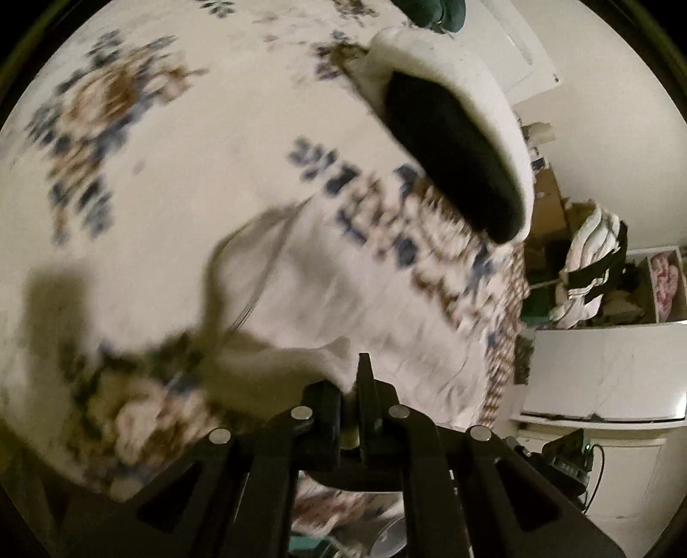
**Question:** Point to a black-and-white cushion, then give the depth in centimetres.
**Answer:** 455,146, 30.3 cm

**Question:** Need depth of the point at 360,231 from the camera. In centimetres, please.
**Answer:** 29.0

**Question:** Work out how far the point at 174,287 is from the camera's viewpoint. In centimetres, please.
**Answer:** 17.4

